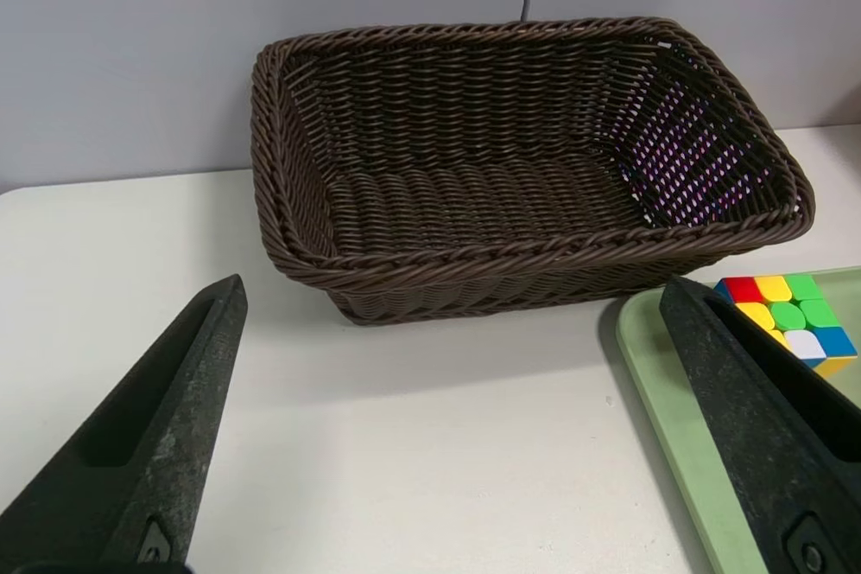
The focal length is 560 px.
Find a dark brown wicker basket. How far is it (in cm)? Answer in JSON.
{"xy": [511, 163], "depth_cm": 43.7}
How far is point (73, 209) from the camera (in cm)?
41.4
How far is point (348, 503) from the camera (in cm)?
29.8
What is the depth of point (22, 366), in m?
0.34
